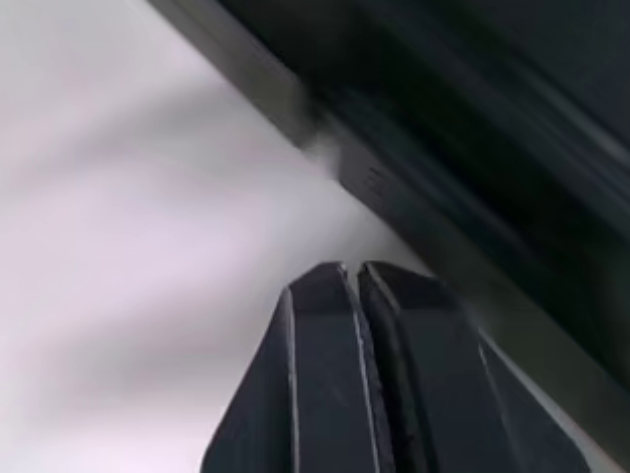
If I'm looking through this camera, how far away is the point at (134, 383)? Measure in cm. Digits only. 12.4
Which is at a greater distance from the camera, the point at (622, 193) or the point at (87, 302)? point at (87, 302)
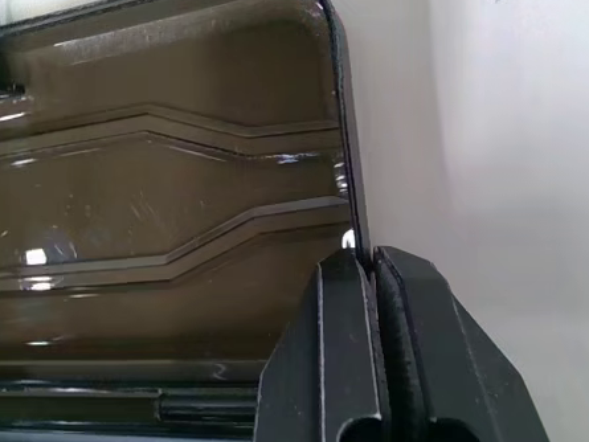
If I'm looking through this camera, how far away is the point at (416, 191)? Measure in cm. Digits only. 10.3
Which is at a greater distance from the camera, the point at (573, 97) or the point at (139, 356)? point at (139, 356)
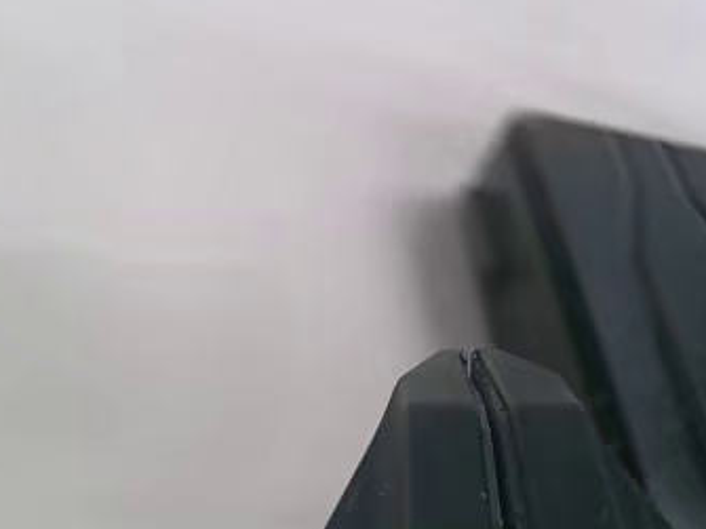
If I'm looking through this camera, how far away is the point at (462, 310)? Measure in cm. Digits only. 19.2
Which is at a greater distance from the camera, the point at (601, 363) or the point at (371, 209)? point at (371, 209)
